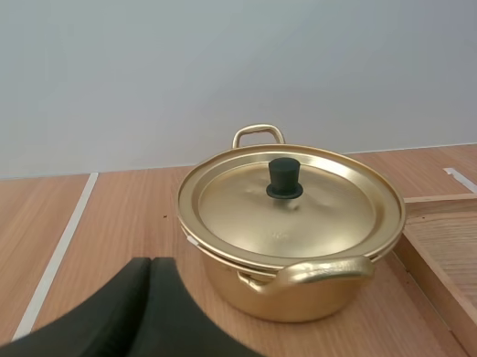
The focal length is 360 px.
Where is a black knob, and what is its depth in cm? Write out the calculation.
Location: (286, 177)
Edges: (284, 157), (284, 199)
Apparent span = 199 − 157 = 42 px
Physical span ≈ 3.2 cm
Depth = focal length × physical span / apparent span = 360 × 3.2 / 42 = 27.4 cm
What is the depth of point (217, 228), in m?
0.259
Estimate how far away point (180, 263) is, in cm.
32.9
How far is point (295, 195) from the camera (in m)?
0.265
